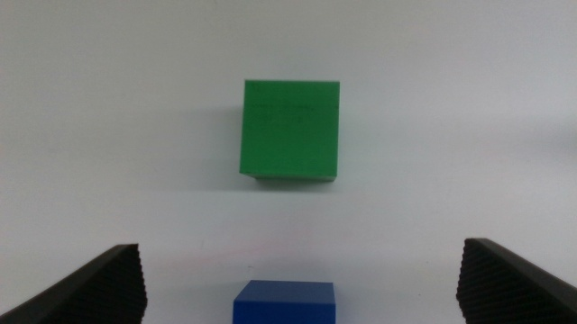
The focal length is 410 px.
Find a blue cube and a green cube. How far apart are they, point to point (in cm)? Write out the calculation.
Blue cube: at (284, 302), depth ~ 19.4 cm
Green cube: at (291, 130), depth ~ 20.0 cm
Offset in the image plane ~ 8.2 cm
Depth offset = 20.0 - 19.4 = 0.6 cm
Straight-line distance = sqrt(offset in the image plane**2 + depth offset**2) = sqrt(8.2**2 + 0.6**2) = 8.2 cm
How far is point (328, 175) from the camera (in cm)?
19.9
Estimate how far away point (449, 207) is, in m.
0.24
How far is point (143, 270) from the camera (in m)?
0.25
